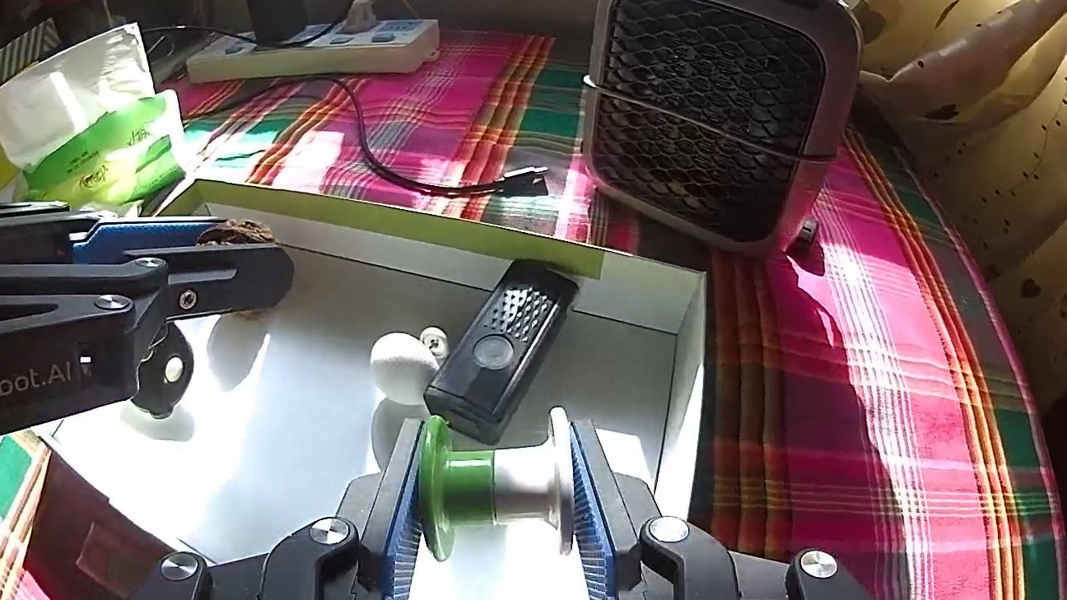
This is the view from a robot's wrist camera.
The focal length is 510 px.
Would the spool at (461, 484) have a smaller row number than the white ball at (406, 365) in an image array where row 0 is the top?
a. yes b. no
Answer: b
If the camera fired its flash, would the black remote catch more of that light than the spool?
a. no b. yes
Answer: a
